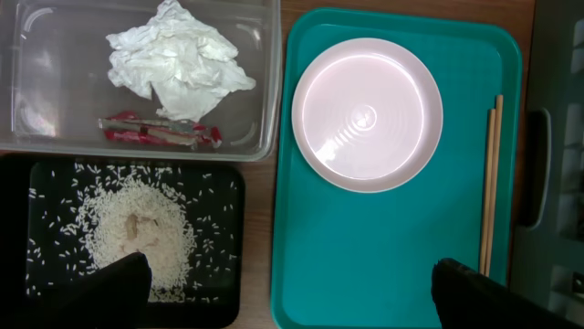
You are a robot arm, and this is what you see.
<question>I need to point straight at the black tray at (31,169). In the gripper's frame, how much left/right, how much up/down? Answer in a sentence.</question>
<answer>The in-plane displacement from the gripper axis to the black tray at (31,169) amounts to 310 millimetres left and 85 millimetres down.</answer>
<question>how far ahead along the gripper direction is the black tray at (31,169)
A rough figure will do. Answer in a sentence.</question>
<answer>I'd say 239 millimetres.</answer>
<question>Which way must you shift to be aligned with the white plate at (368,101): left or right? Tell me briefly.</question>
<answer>Right, that's it.</answer>
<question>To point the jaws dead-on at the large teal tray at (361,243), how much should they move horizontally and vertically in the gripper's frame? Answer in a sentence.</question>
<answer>The in-plane displacement from the gripper axis to the large teal tray at (361,243) amounts to 89 millimetres right and 186 millimetres down.</answer>
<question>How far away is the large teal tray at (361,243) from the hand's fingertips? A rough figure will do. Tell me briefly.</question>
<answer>About 308 millimetres from the large teal tray at (361,243).</answer>
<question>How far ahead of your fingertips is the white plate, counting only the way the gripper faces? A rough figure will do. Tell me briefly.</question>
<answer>Around 304 millimetres forward.</answer>
